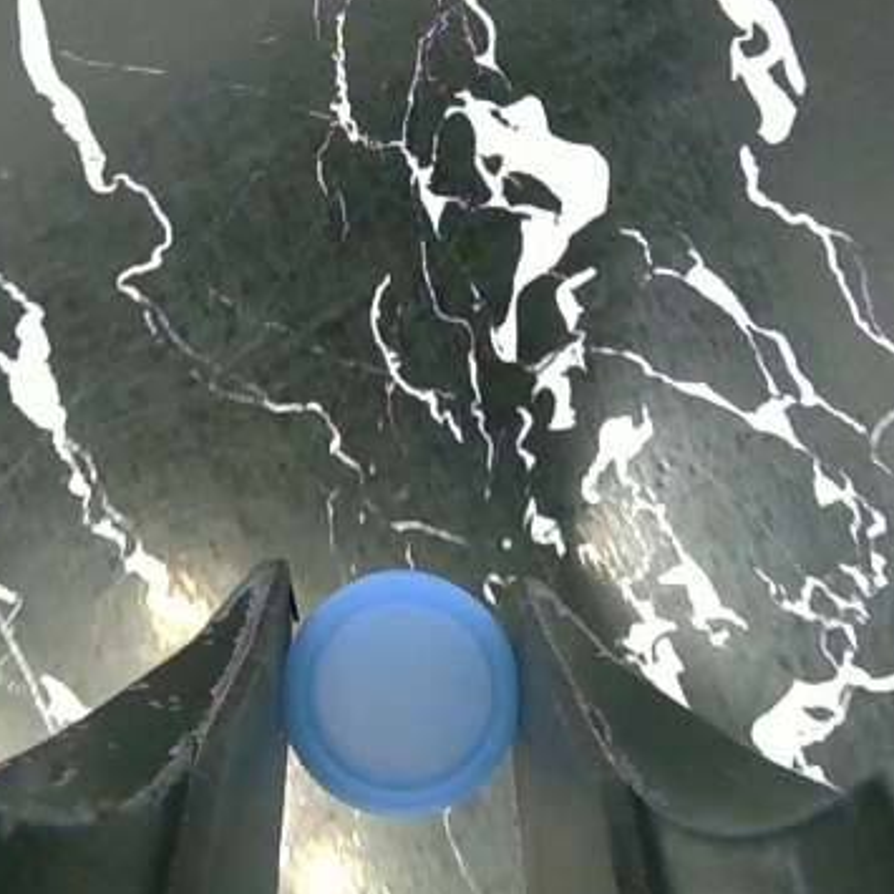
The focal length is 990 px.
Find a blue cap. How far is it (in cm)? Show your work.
Pixel: (401, 666)
Edge pixels: (401, 572), (401, 814)
Span in the image = 814 - 572 = 242 px
Real span: about 3.2 cm
Distance from the camera = focal length * real span / span in the image = 990 * 3.2 / 242 = 13.1 cm
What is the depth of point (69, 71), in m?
0.22
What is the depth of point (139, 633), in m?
0.24
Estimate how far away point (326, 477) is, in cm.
23.0
